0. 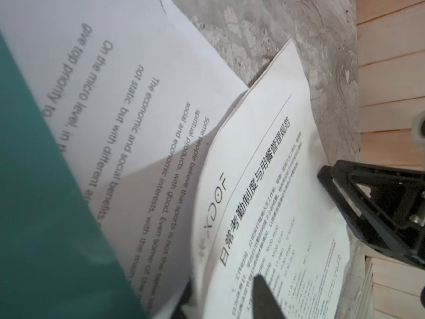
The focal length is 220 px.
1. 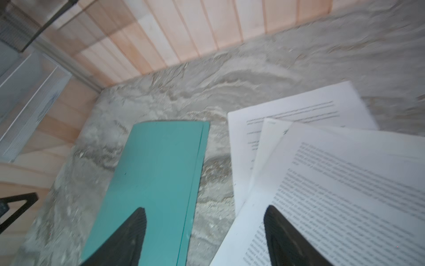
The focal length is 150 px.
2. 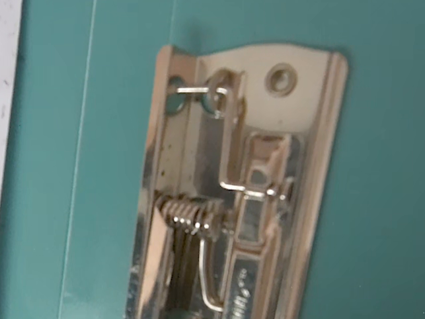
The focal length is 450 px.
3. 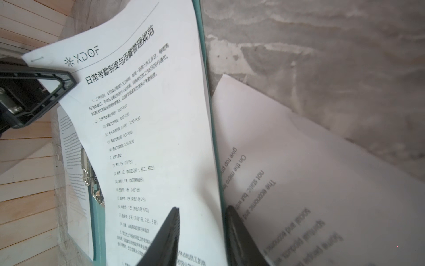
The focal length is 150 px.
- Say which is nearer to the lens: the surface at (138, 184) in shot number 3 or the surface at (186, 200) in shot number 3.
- The surface at (186, 200) in shot number 3 sits closer.
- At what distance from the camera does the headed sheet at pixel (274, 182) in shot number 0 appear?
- About 15.9 cm from the camera.
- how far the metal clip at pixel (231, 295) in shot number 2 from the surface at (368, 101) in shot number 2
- About 4.2 cm, straight-line.
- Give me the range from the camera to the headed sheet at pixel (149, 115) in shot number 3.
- It's about 14.5 cm away.
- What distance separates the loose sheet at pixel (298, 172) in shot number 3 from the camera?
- Estimated at 7.3 cm.
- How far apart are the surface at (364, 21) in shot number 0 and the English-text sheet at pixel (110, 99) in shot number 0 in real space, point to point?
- Best guess: 46.8 cm.
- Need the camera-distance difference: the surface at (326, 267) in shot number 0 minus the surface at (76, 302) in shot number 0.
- 17.3 cm.
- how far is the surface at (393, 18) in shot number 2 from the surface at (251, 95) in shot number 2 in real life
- The distance is about 2.6 cm.
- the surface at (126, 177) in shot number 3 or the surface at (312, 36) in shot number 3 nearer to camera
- It's the surface at (312, 36) in shot number 3.
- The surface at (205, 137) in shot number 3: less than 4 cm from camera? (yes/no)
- No.
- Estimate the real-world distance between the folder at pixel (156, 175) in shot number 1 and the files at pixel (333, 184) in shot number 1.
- It's about 31.8 cm.
